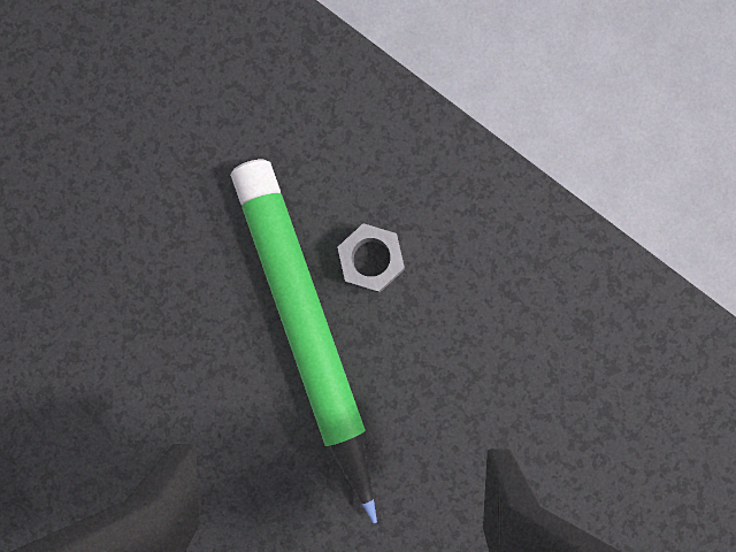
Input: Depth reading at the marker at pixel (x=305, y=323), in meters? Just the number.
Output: 0.207
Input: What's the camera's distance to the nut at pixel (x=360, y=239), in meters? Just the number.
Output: 0.211
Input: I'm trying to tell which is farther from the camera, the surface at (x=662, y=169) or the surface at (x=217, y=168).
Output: surface at (x=662, y=169)
